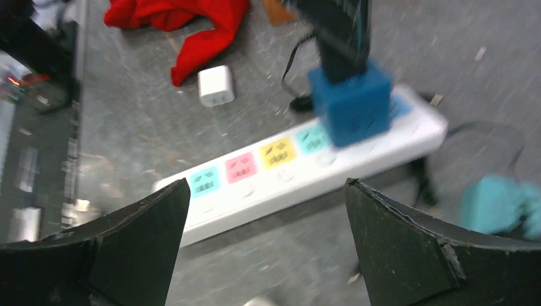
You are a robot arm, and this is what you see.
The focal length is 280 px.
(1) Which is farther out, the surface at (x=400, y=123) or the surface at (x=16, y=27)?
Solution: the surface at (x=16, y=27)
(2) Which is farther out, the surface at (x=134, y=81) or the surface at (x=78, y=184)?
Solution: the surface at (x=134, y=81)
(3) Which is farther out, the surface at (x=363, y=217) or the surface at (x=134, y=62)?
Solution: the surface at (x=134, y=62)
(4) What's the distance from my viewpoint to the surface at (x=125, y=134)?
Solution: 15.2 in
